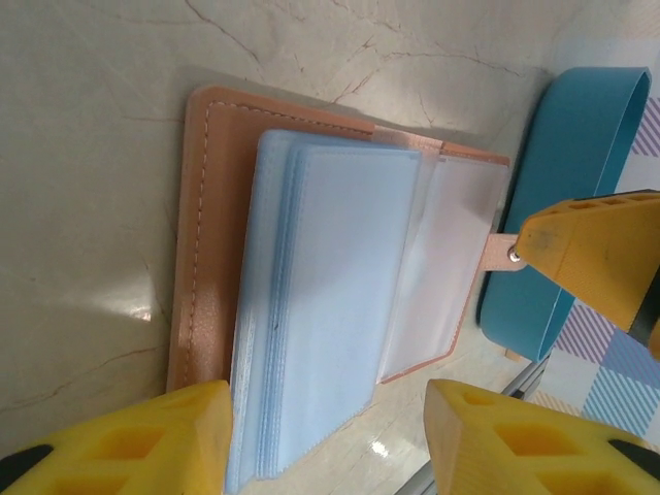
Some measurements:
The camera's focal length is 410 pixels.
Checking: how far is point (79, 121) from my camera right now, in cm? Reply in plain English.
The estimated depth of point (79, 121) from the camera is 6.6 centimeters.
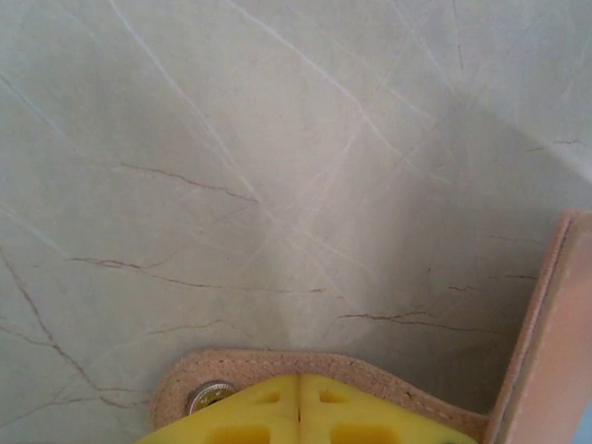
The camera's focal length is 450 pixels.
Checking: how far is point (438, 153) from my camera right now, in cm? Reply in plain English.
The estimated depth of point (438, 153) from the camera is 9.4 centimeters.
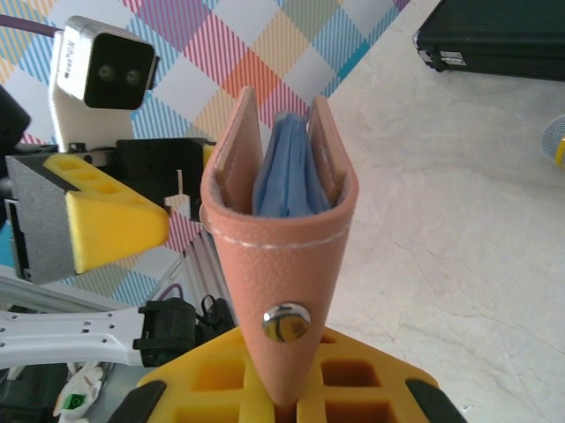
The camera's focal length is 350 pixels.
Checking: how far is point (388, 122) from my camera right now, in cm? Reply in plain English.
The estimated depth of point (388, 122) from the camera is 52.7 centimeters.
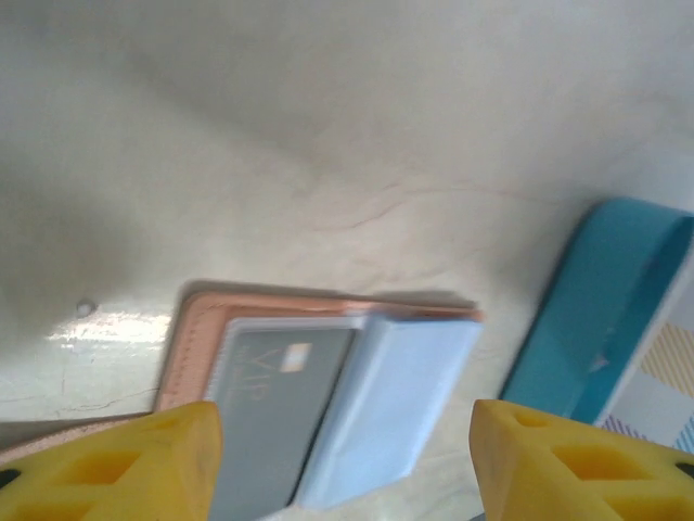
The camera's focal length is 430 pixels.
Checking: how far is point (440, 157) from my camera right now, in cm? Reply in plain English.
The estimated depth of point (440, 157) from the camera is 16.1 centimeters.
